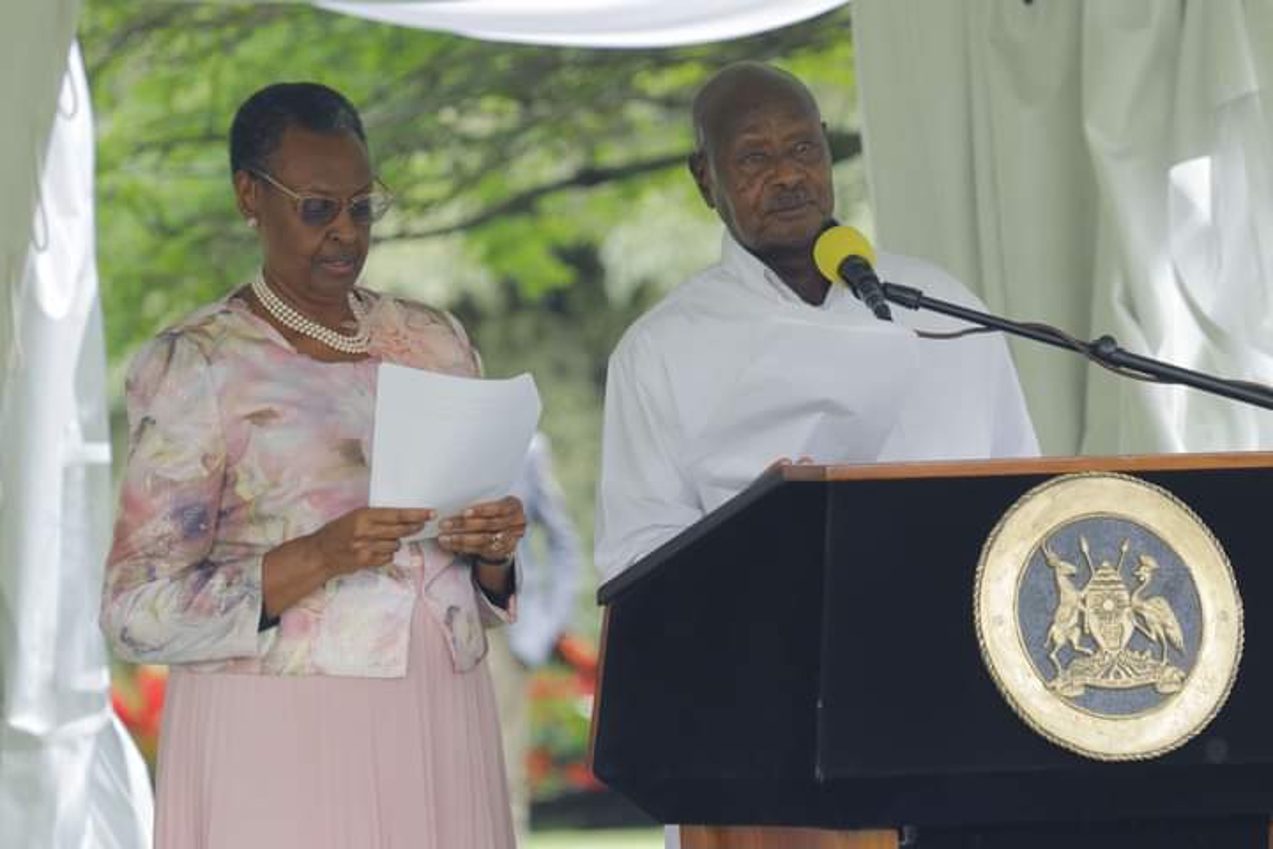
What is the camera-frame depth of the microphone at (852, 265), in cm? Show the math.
Edge pixels: (812, 250), (891, 310)
True span parallel to the image plane ~ 13.5 cm
Span in pixels = sqrt((891 - 812)**2 + (310 - 250)**2) = 99 px
Focal length ~ 4680 px
Distance = focal length * true span / span in pixels = 4680 * 13.5 / 99 = 638.2 cm
